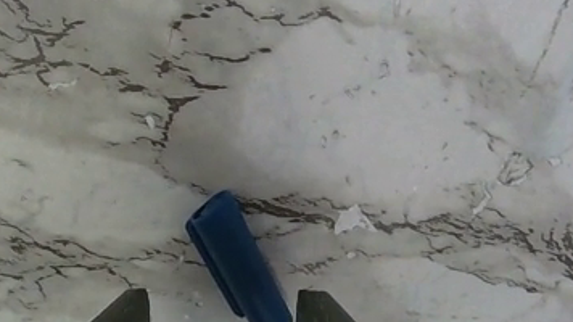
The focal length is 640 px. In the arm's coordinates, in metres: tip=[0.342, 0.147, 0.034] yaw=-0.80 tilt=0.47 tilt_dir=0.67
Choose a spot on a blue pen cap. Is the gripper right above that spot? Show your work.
Blue pen cap: at (222, 239)
Spot straight below the gripper: (222, 277)
Gap right in the image ≈ 0.001 m
Gap up in the image ≈ 0.011 m
Image right, in the arm's axes = (cos(yaw), sin(yaw)) = (cos(-0.80), sin(-0.80)) = (0.697, -0.717)
Image up, in the arm's axes = (-sin(yaw), cos(yaw)) = (0.717, 0.697)
Move = gap right × image right + gap up × image up = 0.001 × (0.697, -0.717) + 0.011 × (0.717, 0.697) = (0.009, 0.007) m
Target = tip + move = (0.342, 0.147) + (0.009, 0.007) = (0.351, 0.154) m
Distance to move = √(0.009² + 0.007²) = 0.011 m
Lined up (within 0.02 m)? 0.011 < 0.02, so yes
